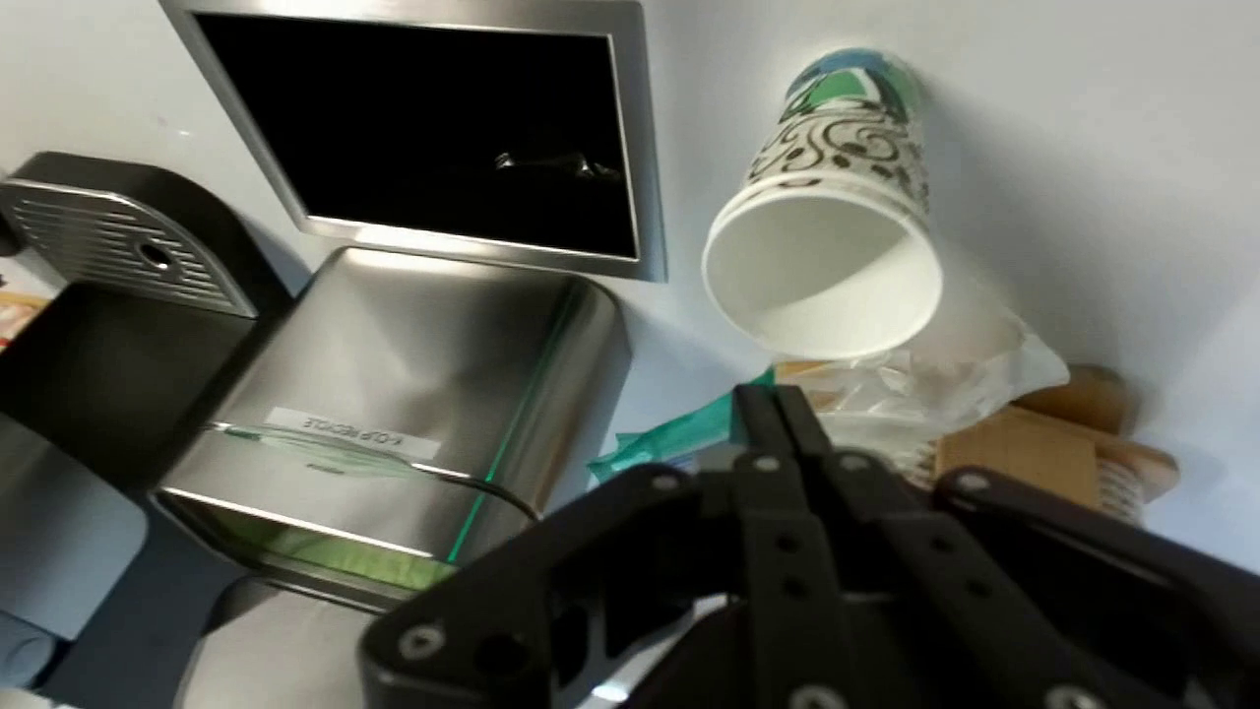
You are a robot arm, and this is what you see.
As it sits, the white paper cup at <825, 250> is 5 in tall.
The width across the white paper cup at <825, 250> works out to 3 in.
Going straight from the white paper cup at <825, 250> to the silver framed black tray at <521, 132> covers 8 in.
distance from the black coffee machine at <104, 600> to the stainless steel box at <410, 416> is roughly 11 in
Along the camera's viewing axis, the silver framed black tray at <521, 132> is 16 in out.
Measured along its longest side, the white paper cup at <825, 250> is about 5 in.
